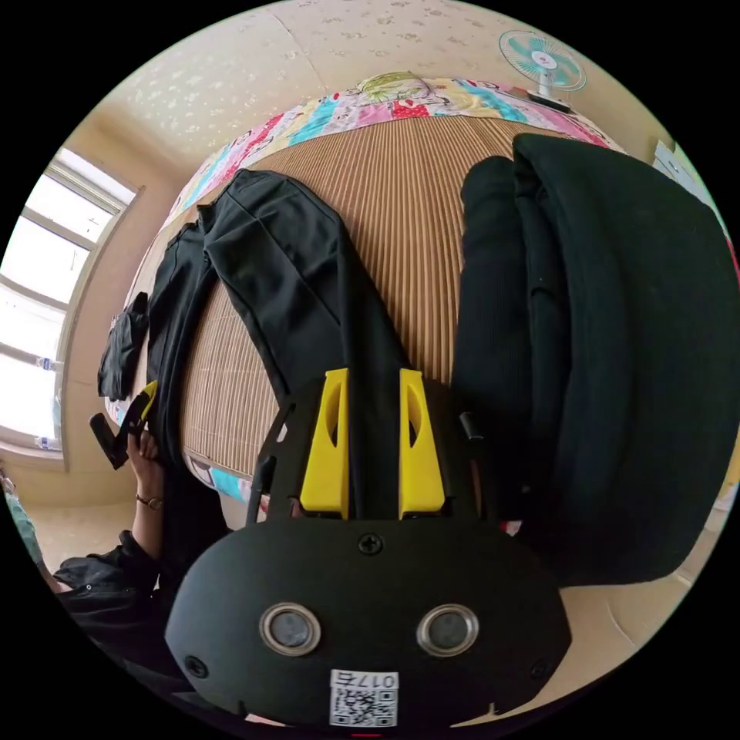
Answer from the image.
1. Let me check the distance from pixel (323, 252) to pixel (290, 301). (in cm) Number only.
7.3
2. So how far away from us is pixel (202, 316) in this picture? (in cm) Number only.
30.5
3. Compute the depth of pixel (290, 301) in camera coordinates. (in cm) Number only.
23.0
